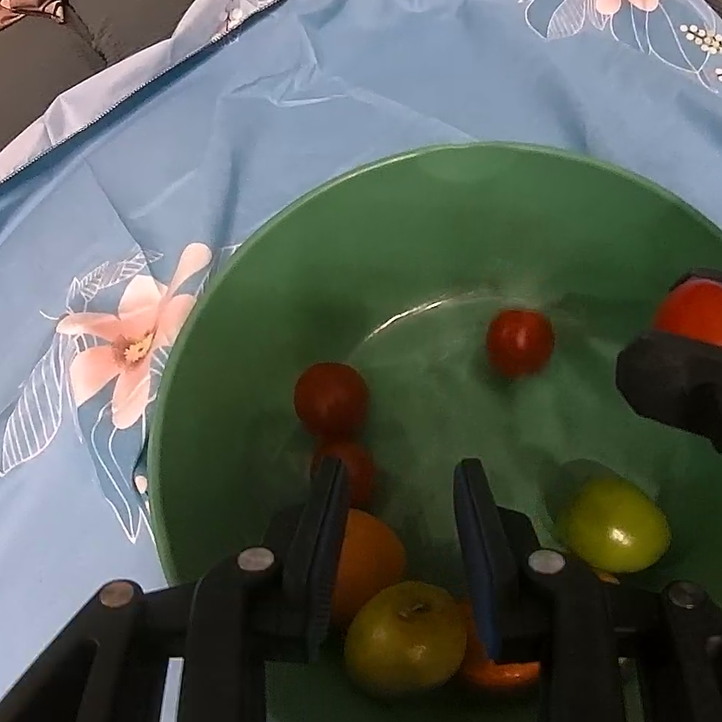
The range from the camera to the yellow-green fruit near 406,642 is 11 centimetres.
Looking at the green fruit near 613,525 and the sheet near 444,7, the one further back is the sheet.
Along the camera's viewing axis, the orange citrus fruit near 372,553 is 14 centimetres out.
